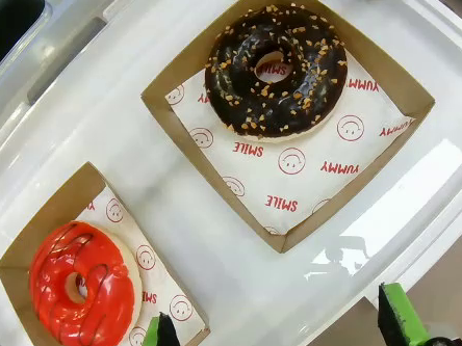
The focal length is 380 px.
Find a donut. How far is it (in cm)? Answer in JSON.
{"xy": [279, 110], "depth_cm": 21.9}
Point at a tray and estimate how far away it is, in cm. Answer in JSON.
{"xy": [267, 302], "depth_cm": 23.5}
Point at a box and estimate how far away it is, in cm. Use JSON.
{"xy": [413, 101], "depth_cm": 22.0}
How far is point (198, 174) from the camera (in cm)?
25.8
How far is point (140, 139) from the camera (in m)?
0.27
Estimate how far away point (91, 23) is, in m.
0.28
